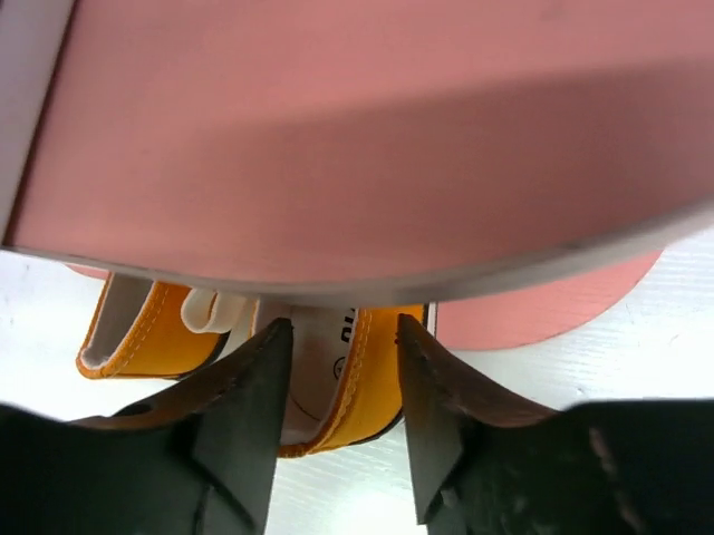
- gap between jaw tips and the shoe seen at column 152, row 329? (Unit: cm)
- 8.1cm
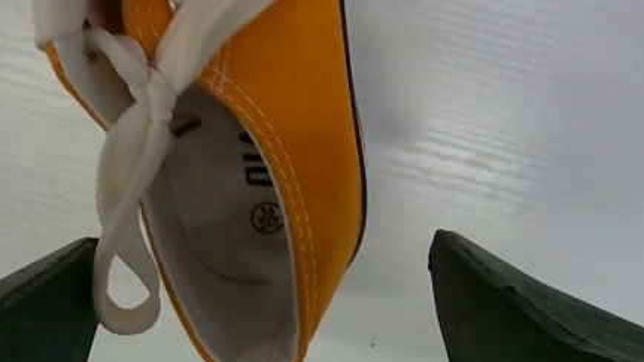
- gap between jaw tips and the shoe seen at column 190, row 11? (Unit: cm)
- 6.1cm
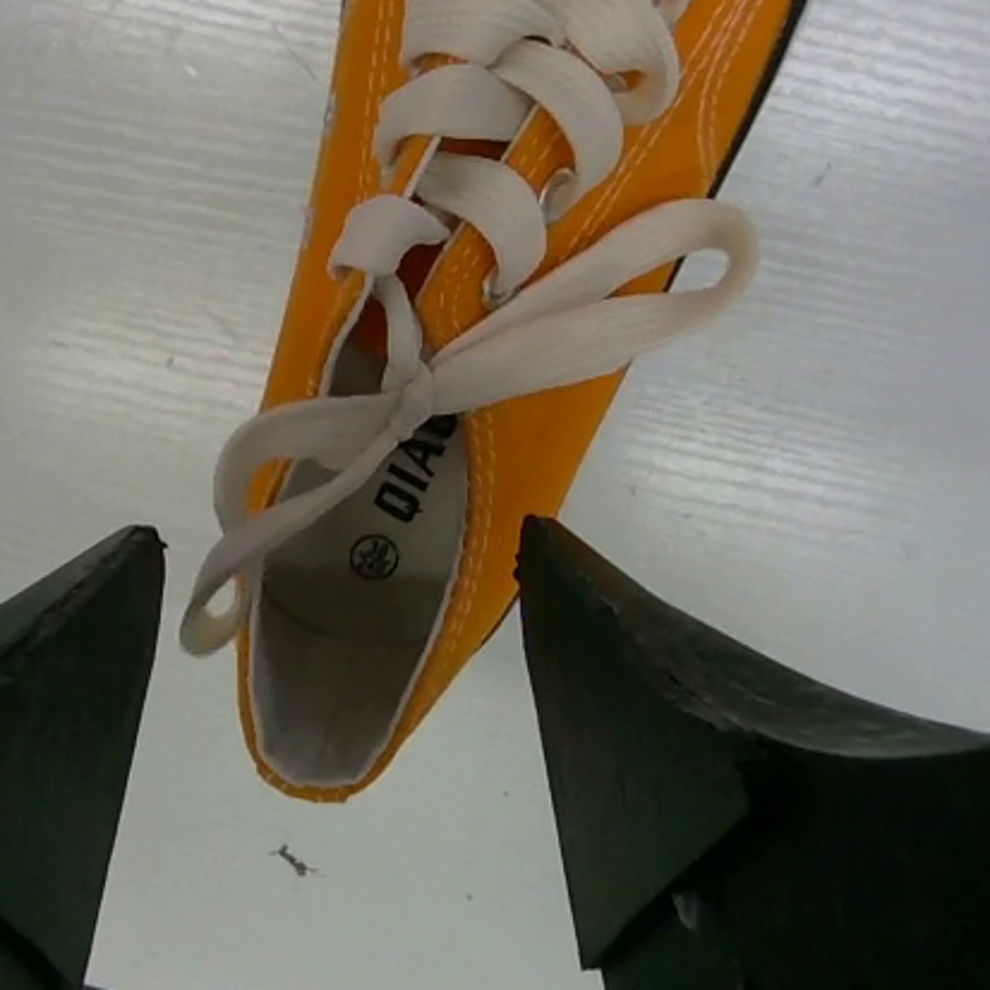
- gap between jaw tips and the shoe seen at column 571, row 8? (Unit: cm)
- 8.7cm
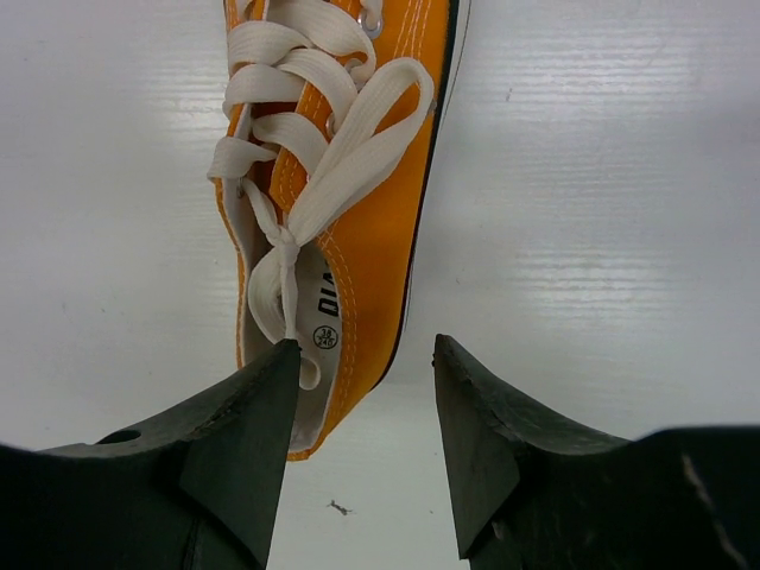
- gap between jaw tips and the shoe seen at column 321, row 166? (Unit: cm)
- 5.7cm
